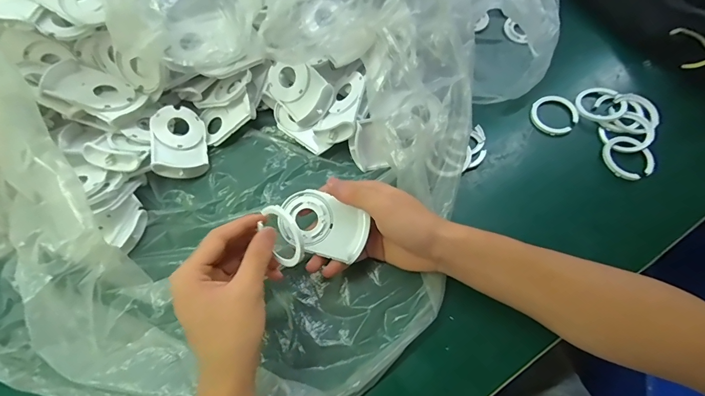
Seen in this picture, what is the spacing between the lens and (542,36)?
0.41 m

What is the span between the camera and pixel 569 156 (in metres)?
0.41

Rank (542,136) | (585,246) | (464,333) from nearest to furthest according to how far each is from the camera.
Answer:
(464,333)
(585,246)
(542,136)

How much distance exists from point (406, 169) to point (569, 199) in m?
0.19

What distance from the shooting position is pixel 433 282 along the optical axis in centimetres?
34.2

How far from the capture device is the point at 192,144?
0.42m

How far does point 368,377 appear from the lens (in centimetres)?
30.9

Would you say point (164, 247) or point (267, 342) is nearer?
point (267, 342)

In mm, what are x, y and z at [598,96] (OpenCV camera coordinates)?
(290, -119, 427)

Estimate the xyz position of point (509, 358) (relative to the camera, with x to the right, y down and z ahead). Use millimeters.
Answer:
(137, 141, 318)

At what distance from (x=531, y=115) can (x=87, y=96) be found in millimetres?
493

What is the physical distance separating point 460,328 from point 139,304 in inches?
11.87

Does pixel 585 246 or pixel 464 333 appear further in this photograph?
pixel 585 246

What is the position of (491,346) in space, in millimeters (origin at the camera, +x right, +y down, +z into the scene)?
(125, 133, 325)

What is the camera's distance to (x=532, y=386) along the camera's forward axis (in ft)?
1.58

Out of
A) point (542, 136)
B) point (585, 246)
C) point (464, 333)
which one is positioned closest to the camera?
point (464, 333)

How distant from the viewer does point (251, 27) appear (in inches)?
13.67

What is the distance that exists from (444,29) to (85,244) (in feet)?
1.31

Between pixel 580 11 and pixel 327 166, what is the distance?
0.39 meters

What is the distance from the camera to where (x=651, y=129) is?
0.40 m

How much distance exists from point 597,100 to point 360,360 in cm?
39.6

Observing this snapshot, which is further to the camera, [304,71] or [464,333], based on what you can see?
[304,71]

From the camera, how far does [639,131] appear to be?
401mm
